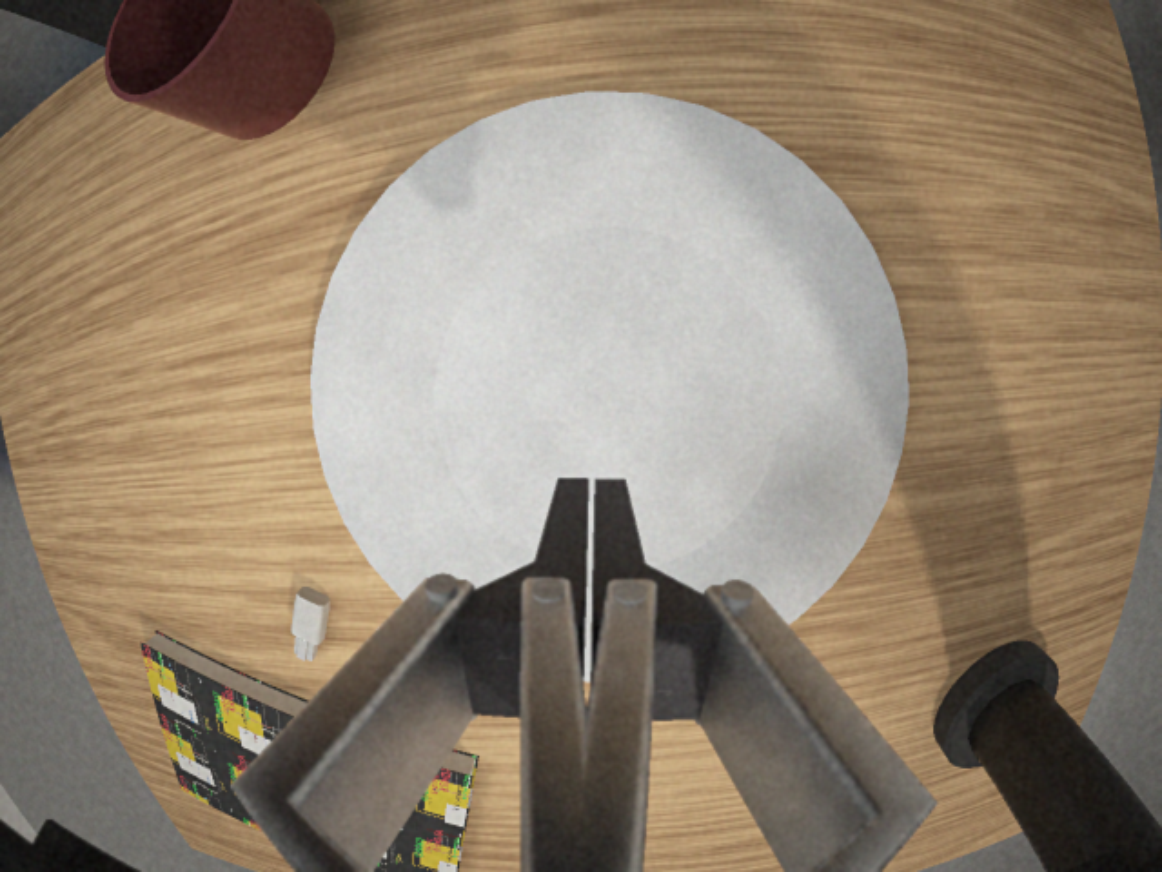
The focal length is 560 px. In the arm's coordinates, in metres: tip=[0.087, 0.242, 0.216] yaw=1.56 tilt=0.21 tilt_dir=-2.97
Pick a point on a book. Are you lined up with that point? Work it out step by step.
Book: pixel (246, 716)
Spot straight below the gripper: (603, 416)
Offset right in the picture ≈ -0.213 m
Offset up in the picture ≈ -0.188 m
Picture right, in the arm's axes = (cos(yaw), sin(yaw)) = (cos(1.56), sin(1.56)) = (0.011, 1.000)
Picture up, in the arm's axes = (-sin(yaw), cos(yaw)) = (-1.000, 0.011)
Move = offset right · picture right + offset up · picture up = -0.213 · (0.011, 1.000) + (-0.188) · (-1.000, 0.011) = (0.186, -0.215) m
Target = tip + move = (0.087, 0.242) + (0.186, -0.215) = (0.273, 0.027) m
Distance to move = √(0.186² + (-0.215)²) = 0.284 m
Lined up (within 0.02 m)? 0.284 ≥ 0.02, so no
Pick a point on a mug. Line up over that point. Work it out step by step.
Mug: pixel (233, 71)
Spot straight below the gripper: (603, 416)
Offset right in the picture ≈ -0.143 m
Offset up in the picture ≈ 0.144 m
Picture right, in the arm's axes = (cos(yaw), sin(yaw)) = (cos(1.56), sin(1.56)) = (0.011, 1.000)
Picture up, in the arm's axes = (-sin(yaw), cos(yaw)) = (-1.000, 0.011)
Move = offset right · picture right + offset up · picture up = -0.143 · (0.011, 1.000) + 0.144 · (-1.000, 0.011) = (-0.146, -0.141) m
Target = tip + move = (0.087, 0.242) + (-0.146, -0.141) = (-0.059, 0.101) m
Distance to move = √((-0.146)² + (-0.141)²) = 0.203 m
Lined up before moving (within 0.02 m)? 0.203 ≥ 0.02, so no
